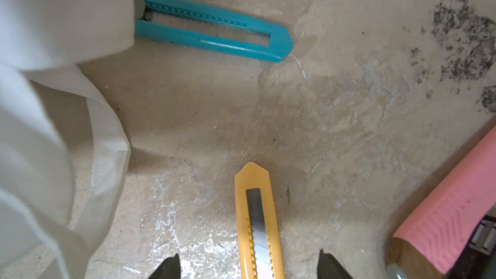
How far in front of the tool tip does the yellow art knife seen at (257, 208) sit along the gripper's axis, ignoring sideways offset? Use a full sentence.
Only counting the approach direction, the yellow art knife seen at (257, 208) is forward of the fingertip plane by 4.6 cm.
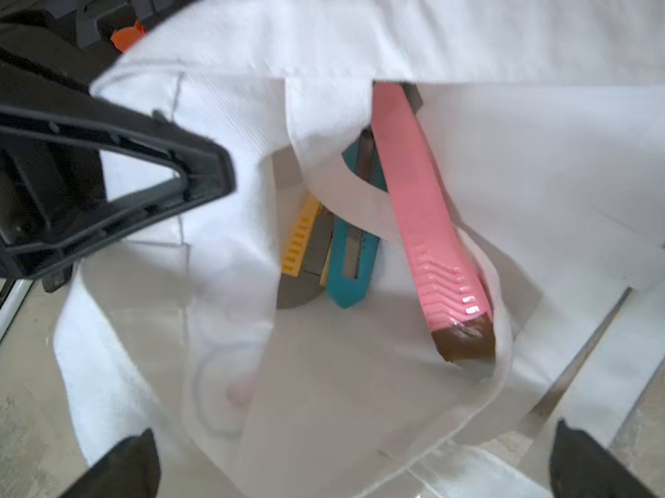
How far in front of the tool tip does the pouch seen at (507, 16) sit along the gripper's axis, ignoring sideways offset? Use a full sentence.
Only counting the approach direction, the pouch seen at (507, 16) is forward of the fingertip plane by 5.3 cm.
